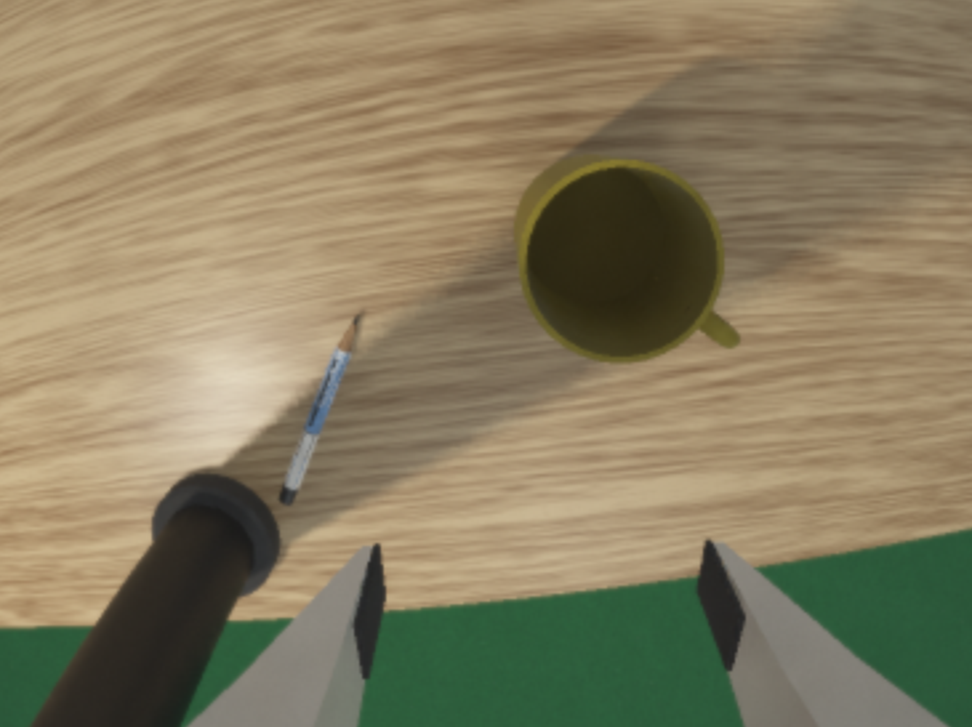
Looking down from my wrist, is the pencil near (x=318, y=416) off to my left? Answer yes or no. Yes.
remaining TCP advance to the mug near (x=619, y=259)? Roughly 25 centimeters.
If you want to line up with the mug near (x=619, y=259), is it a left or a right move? Right.
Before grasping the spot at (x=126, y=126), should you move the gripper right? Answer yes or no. No.
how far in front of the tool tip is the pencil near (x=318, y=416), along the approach Roughly 24 centimeters.
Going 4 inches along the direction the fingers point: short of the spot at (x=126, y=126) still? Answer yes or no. Yes.
